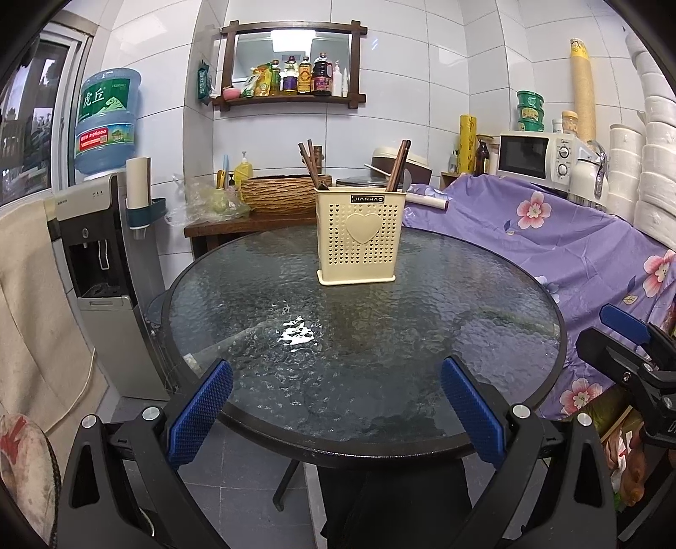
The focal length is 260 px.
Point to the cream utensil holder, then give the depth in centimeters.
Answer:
[358,238], 40.5 centimeters

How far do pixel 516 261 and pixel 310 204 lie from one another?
76.7 cm

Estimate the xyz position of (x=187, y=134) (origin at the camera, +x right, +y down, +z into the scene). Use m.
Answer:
(-0.585, -0.582, 0.763)

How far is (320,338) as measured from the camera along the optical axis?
1.019 feet

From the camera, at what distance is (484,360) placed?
0.27 metres

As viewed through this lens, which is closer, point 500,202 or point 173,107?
point 173,107

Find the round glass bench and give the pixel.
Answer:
(422,338)

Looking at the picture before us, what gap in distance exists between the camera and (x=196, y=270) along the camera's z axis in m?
0.49

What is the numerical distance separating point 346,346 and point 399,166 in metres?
0.33

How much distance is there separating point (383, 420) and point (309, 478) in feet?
2.27

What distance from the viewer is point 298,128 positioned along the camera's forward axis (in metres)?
1.15

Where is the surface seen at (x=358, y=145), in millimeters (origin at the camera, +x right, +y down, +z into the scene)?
(110, -736, 1236)

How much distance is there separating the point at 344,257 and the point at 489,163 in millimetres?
1134

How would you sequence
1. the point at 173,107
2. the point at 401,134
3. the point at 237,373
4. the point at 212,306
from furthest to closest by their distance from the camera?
1. the point at 401,134
2. the point at 173,107
3. the point at 212,306
4. the point at 237,373

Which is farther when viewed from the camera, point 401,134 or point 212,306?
point 401,134

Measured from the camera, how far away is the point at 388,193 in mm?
379

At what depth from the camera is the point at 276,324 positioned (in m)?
0.33

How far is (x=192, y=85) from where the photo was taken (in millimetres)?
681

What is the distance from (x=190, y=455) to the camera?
6.2cm
